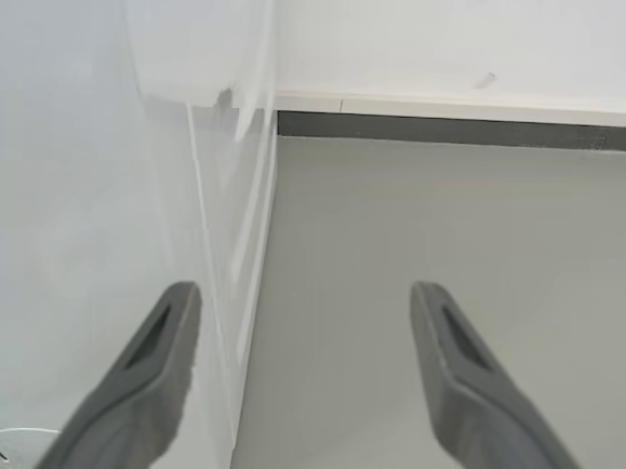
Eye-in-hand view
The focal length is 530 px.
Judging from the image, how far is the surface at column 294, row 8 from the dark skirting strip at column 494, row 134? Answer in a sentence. As the crow flies, the surface at column 294, row 8 to the dark skirting strip at column 494, row 134 is 0.367 m.
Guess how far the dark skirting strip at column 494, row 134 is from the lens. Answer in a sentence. The dark skirting strip at column 494, row 134 is at a depth of 0.870 m.
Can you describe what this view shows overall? Two grey gripper fingers reach in from the bottom of the view over a plain, pale scene. A translucent whitish sheet covers the left side, and a flat grey surface fills much of the right. Along the top there is a white surface with a pale ledge and a dark strip beneath it.
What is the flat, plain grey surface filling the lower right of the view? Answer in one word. Floor
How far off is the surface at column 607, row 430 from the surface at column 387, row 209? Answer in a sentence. distance from the surface at column 387, row 209 to the surface at column 607, row 430 is roughly 0.381 m
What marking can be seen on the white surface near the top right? A small greyish smudge
